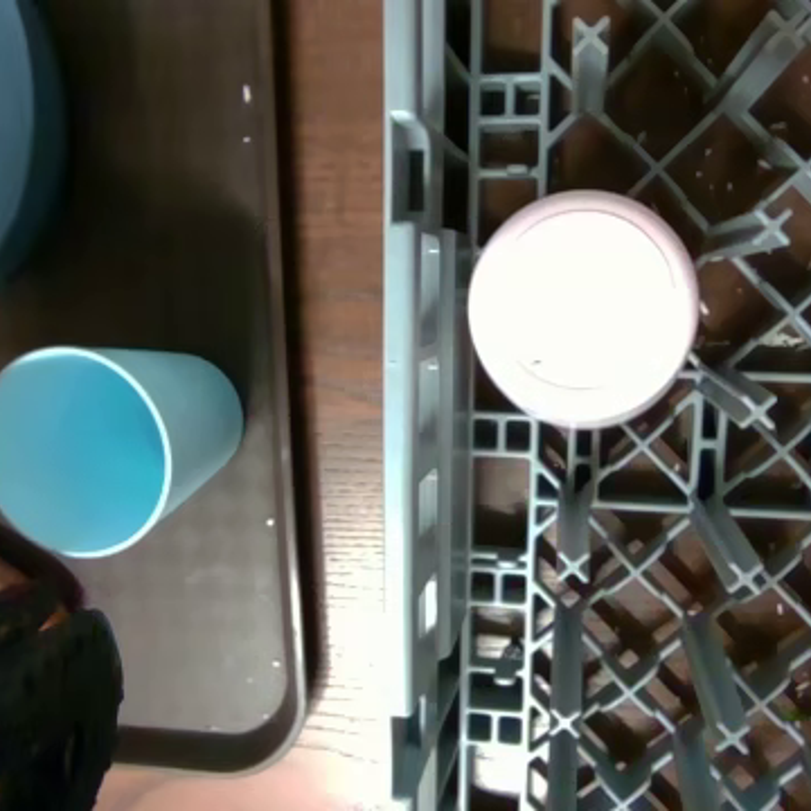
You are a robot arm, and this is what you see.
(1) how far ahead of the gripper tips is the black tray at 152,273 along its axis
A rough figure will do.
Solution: Around 10 in.
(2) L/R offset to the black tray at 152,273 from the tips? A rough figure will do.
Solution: Left: 6 in.
